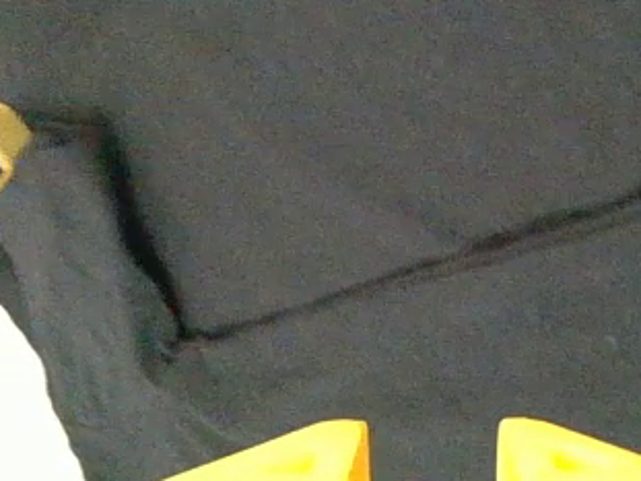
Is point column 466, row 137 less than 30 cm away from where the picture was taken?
Yes
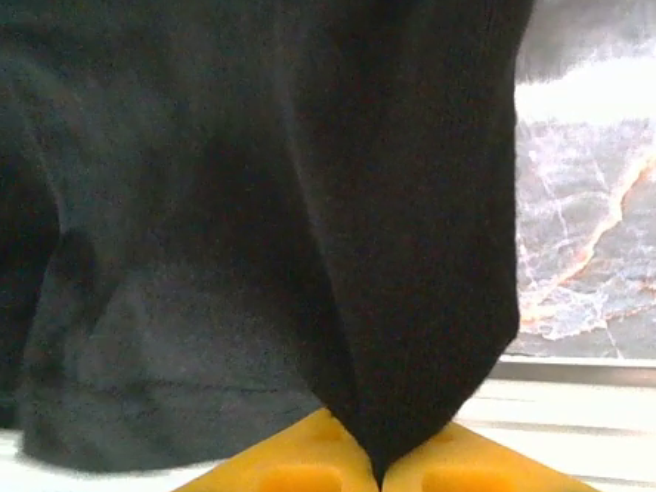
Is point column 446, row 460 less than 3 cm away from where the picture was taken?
No
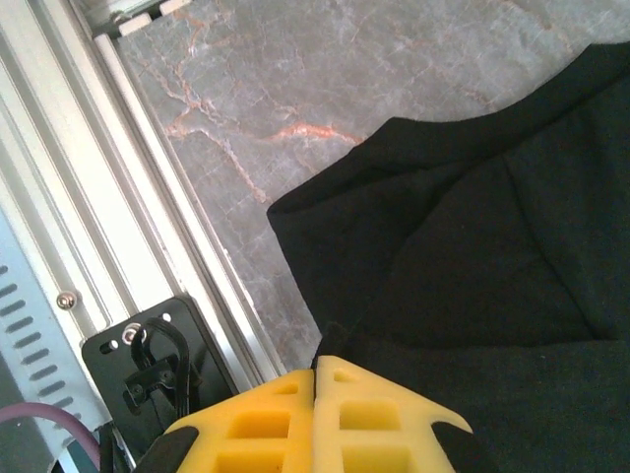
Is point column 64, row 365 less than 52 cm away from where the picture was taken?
Yes
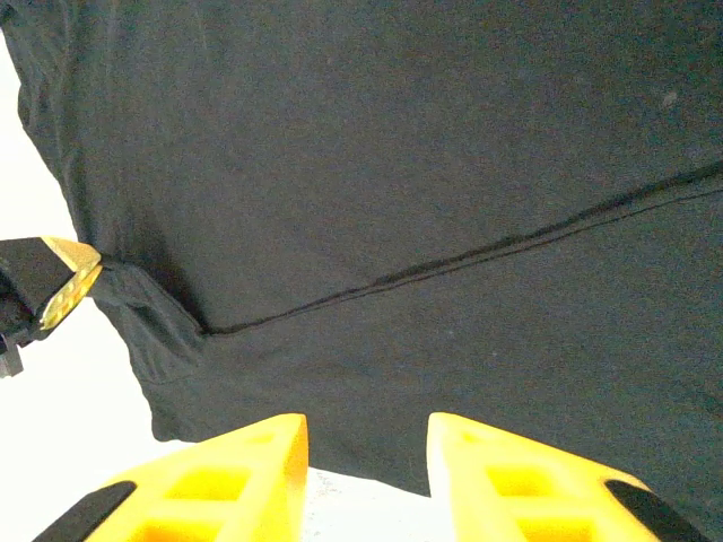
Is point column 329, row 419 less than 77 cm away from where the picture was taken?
Yes
